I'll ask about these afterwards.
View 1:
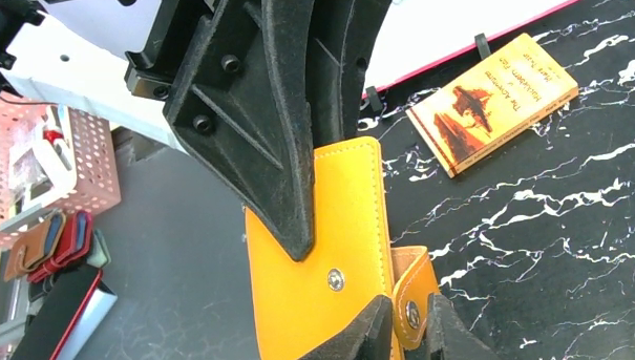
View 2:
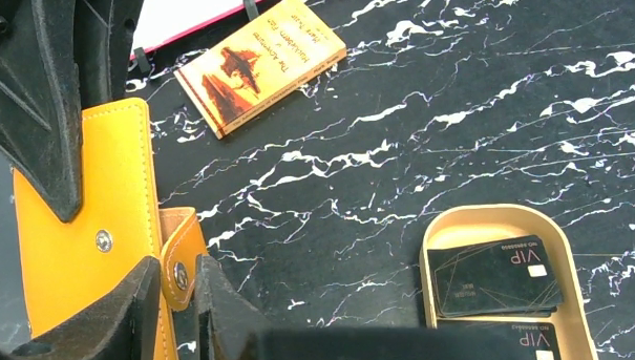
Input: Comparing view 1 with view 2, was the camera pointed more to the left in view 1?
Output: yes
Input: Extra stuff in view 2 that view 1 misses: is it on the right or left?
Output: right
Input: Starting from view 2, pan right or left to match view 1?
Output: left
